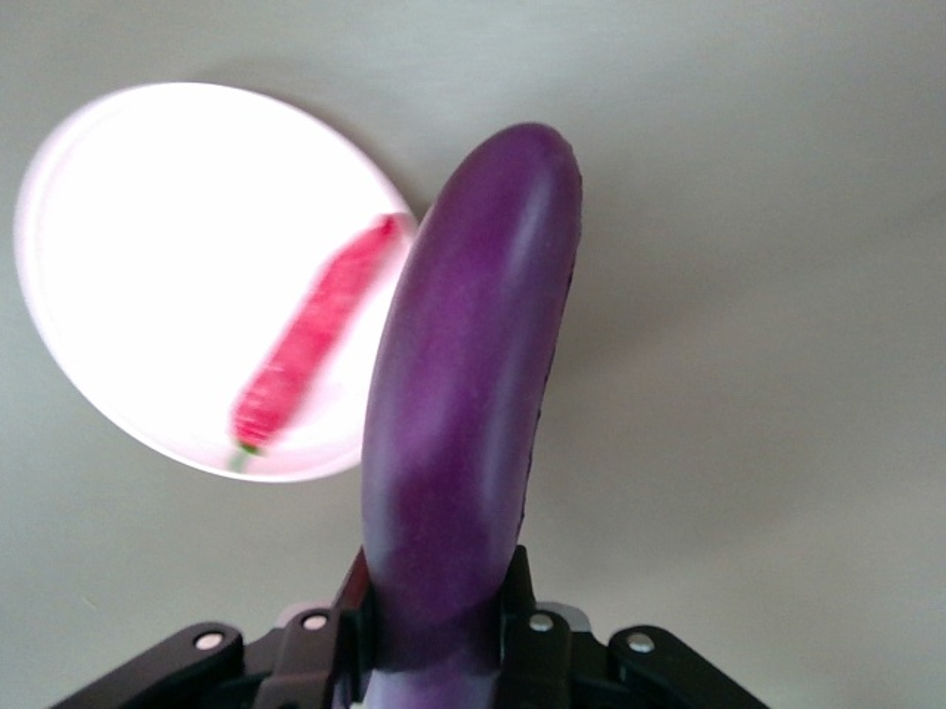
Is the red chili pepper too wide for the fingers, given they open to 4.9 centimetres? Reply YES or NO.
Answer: NO
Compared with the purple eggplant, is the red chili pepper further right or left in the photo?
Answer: left
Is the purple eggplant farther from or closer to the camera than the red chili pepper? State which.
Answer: closer
